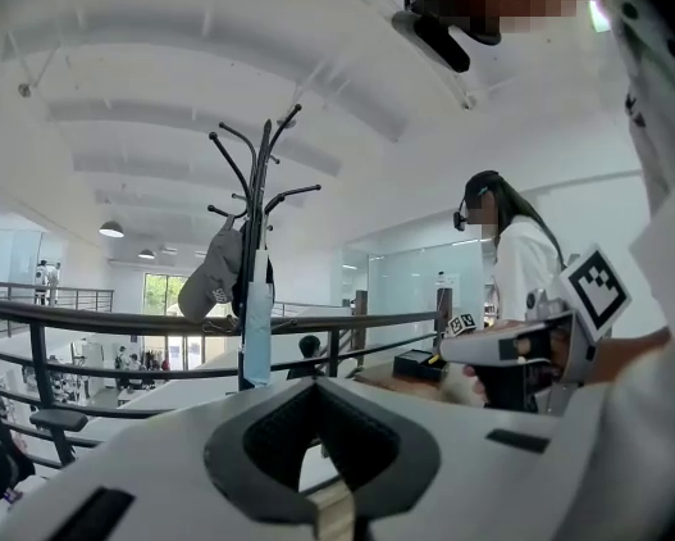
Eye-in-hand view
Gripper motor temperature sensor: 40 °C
Prompt: nearer the camera? the spot at pixel (478, 351) or the spot at pixel (219, 301)
Response: The spot at pixel (478, 351), I think.

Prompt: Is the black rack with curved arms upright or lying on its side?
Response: Upright.

Prompt: Out of the spot at pixel (252, 328) and the spot at pixel (434, 360), which is closer in?
Response: Pretty sure it's the spot at pixel (252, 328).

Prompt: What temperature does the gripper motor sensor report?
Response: 40 °C.

Prompt: The stand at pixel (258, 183) and the cap at pixel (211, 280): which is further from the camera?
Response: That would be the stand.

Prompt: Estimate, in the real 3D scene, the distance from the spot at pixel (219, 301) to the cap at pixel (211, 280). No need to be exact.
Response: Around 61 millimeters.

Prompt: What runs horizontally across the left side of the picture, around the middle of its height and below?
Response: It is a dark railing with several horizontal bars.

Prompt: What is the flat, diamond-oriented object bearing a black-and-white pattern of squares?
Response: It is a fiducial marker.

